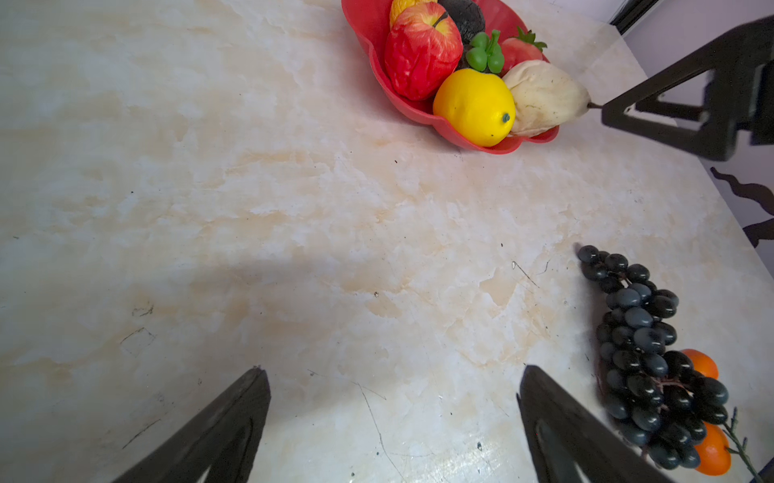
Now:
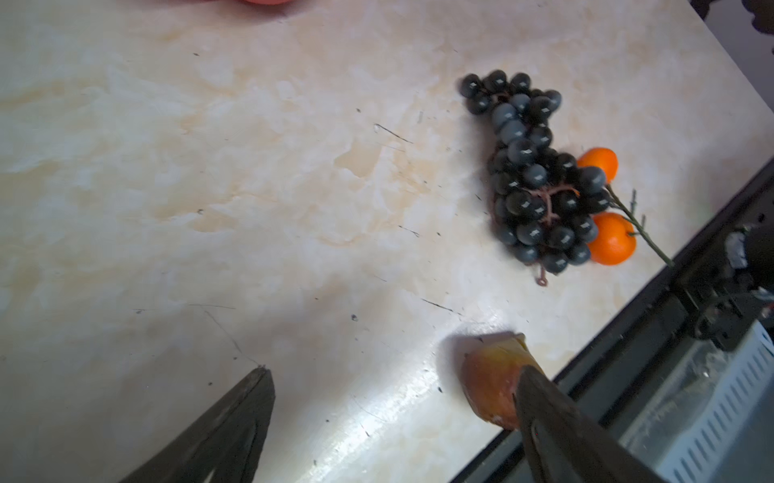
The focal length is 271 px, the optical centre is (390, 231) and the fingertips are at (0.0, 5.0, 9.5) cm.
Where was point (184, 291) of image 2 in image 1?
[350, 366]
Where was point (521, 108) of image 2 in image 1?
[643, 298]
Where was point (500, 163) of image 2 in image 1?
[620, 338]
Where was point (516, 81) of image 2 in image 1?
[636, 270]
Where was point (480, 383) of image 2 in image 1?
out of view
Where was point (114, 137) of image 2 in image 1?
[328, 208]
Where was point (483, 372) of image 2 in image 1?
out of view
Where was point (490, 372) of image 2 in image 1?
out of view
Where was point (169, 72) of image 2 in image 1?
[376, 169]
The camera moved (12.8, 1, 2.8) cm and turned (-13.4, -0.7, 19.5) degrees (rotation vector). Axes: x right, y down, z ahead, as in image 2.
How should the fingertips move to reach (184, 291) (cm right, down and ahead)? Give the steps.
Same point in image 1: (350, 366)
Lens distortion: small
With the camera's turn undone = (350, 366) rotated by (13.4, 0.7, -19.5) degrees = (390, 299)
Parallax in x = 390 - 184 = 206 px
Pixels from centre = 390 - 390 = 0 px
Depth = (focal length * move right - pixels from centre * move ahead) / parallax = (271 * 12.8 - 0 * 2.8) / 206 = (3468.8 - 0) / 206 = 3468.8 / 206 = 16.8 cm
Right of the camera ≈ -12.8 cm
Down from the camera ≈ 3.5 cm
From the fingertips = (right, down, depth) - fingertips = (-12.8, 3.5, 16.8) - (0.0, 5.0, 9.5) = (-12.8, -1.5, 7.3) cm
Would the fingertips close on that exact spot? no
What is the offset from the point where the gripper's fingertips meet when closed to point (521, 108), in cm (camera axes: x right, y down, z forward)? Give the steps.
Same point in image 1: (643, 298)
Lens distortion: small
With the camera's turn undone = (643, 298) rotated by (13.4, 0.7, -19.5) degrees = (648, 145)
Parallax in x = 648 - 521 = 127 px
Pixels from centre = 648 - 390 = 258 px
Depth = (focal length * move right - pixels from centre * move ahead) / parallax = (271 * 12.8 - 258 * 2.8) / 127 = (3468.8 - 722.4) / 127 = 2746.4 / 127 = 21.6 cm
Right of the camera ≈ 10.5 cm
Down from the camera ≈ -9.3 cm
From the fingertips = (right, down, depth) - fingertips = (10.5, -9.3, 21.6) - (0.0, 5.0, 9.5) = (10.5, -14.3, 12.1) cm
Would the fingertips close on that exact spot? no
